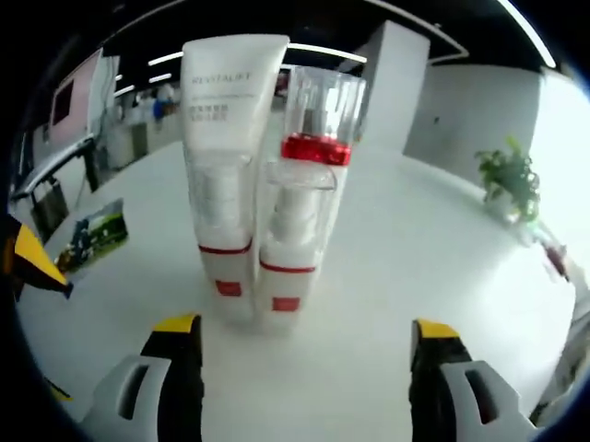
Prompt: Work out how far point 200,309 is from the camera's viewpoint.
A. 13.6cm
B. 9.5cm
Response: A.

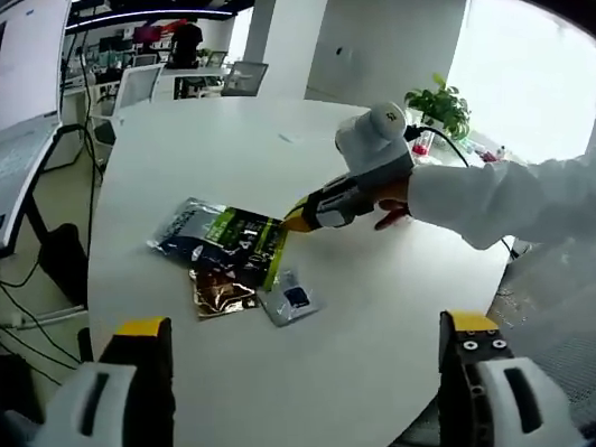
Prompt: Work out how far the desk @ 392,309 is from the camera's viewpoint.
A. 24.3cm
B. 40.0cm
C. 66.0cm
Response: A.

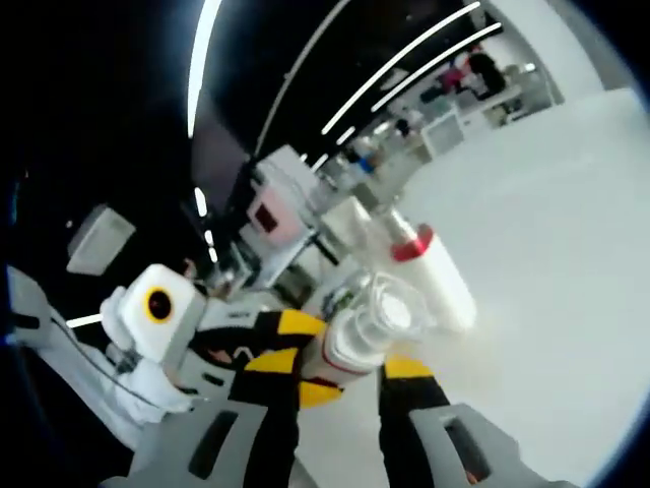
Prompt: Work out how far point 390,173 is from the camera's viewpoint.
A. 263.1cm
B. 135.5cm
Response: A.

